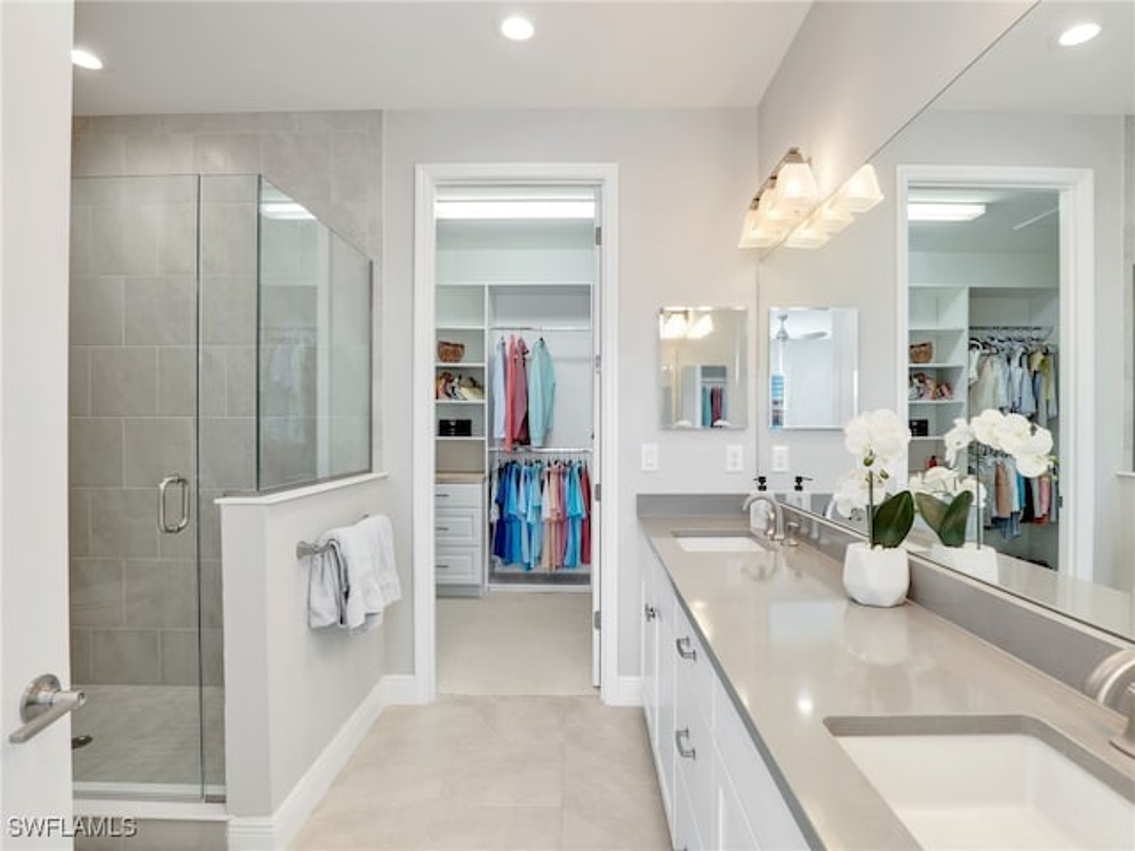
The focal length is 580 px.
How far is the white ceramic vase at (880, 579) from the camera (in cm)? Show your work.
Opposite edges: (842, 575), (910, 576)
Real span ≈ 16.1 cm
Span in the image = sqrt((910 - 842)^2 + (576 - 575)^2) = 68 px
Depth = focal length * real span / span in the image = 580 * 16.1 / 68 = 137.3 cm
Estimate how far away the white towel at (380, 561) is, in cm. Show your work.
Opposite edges: (372, 515), (394, 603)
Real span ≈ 36.8 cm
Span in the image = sqrt((394 - 372)^2 + (603 - 515)^2) = 91 px
Depth = focal length * real span / span in the image = 580 * 36.8 / 91 = 234.5 cm
